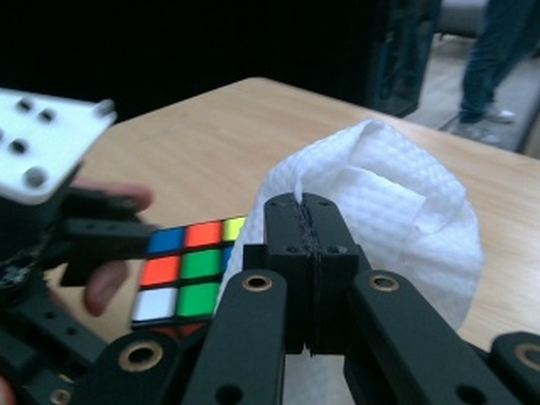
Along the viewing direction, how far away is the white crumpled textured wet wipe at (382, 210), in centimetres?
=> 12.6 cm
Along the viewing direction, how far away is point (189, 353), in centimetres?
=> 6.2 cm
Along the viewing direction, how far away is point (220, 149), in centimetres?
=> 46.1 cm
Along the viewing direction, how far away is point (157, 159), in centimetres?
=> 44.4 cm
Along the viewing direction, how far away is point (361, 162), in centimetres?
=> 13.8 cm
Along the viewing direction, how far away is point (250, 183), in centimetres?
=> 39.7 cm
